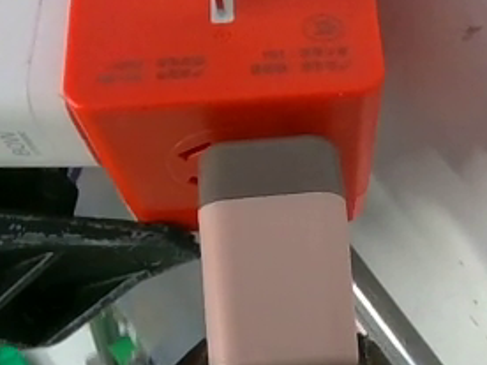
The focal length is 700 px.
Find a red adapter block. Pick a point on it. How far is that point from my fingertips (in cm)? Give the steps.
Where the fingertips would meet: at (289, 349), depth ≈ 14.9 cm
Red adapter block: at (168, 80), depth ≈ 12.4 cm
Ahead = object depth − fingertip depth = 12.4 − 14.9 = -2.5 cm
Right of the fingertips ≈ -2.1 cm
Down from the fingertips ≈ -5.1 cm
Total distance = √(ahead² + right² + down²) = √((-2.5)² + (-2.1)² + (-5.1)²) = 6.1 cm
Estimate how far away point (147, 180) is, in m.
0.149
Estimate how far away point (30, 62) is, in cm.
13.6
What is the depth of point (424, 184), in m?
0.197
